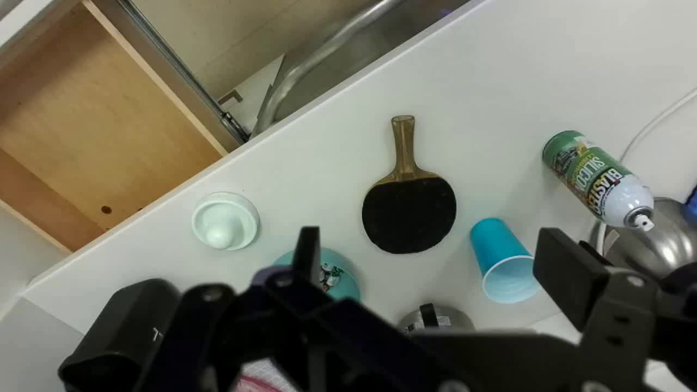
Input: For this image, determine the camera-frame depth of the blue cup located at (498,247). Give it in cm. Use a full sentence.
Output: From the lens, the blue cup located at (498,247) is about 62 centimeters away.
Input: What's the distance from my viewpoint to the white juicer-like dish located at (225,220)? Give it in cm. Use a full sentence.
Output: From where the picture was taken, the white juicer-like dish located at (225,220) is about 61 centimeters away.
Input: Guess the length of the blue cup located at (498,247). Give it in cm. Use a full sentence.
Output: Measured along its longest side, the blue cup located at (498,247) is about 14 centimeters.
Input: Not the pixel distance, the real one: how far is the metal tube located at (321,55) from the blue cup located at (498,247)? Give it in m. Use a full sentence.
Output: Between the metal tube located at (321,55) and the blue cup located at (498,247), the distance is 0.40 meters.
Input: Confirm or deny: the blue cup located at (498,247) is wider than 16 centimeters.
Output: No.
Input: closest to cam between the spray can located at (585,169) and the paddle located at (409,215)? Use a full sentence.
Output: Comparing how far the spray can located at (585,169) and the paddle located at (409,215) are from the camera, the nearer is the spray can.
